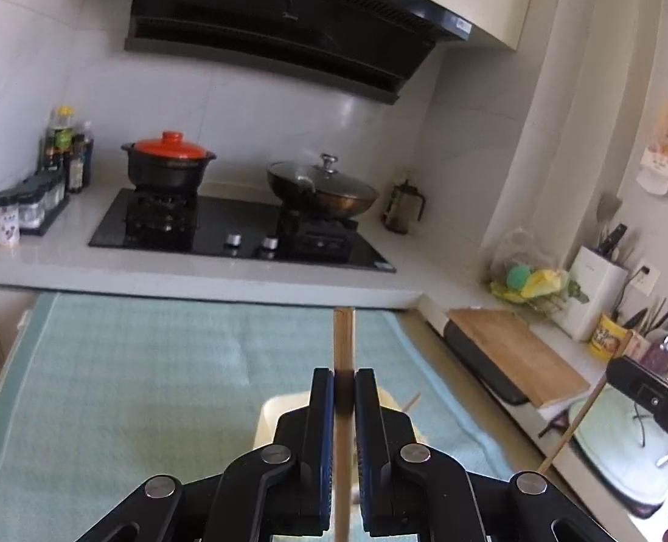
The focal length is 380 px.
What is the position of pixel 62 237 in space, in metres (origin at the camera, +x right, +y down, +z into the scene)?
(-0.591, -0.078, 0.661)

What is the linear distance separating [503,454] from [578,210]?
745mm

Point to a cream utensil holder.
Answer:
(271, 417)

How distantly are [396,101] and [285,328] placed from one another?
0.872 m

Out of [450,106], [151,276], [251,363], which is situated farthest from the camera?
[450,106]

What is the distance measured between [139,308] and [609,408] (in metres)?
0.971

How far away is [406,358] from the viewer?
2.421ft

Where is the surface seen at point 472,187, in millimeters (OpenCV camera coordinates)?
(425, -260, 1086)

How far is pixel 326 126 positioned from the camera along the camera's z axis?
4.008ft

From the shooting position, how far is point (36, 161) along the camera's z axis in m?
0.760

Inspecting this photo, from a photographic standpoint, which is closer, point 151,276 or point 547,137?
point 151,276

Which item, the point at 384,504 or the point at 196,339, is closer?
the point at 384,504

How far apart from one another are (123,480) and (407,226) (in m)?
1.204

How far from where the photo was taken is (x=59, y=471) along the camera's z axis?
0.306m

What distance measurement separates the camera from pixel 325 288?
80.6cm

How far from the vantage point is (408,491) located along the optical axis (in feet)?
0.214

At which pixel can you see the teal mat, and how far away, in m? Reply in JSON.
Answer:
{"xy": [131, 369], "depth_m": 0.501}

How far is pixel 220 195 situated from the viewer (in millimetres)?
1173

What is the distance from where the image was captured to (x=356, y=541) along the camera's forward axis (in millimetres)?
356

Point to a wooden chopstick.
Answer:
(344, 338)
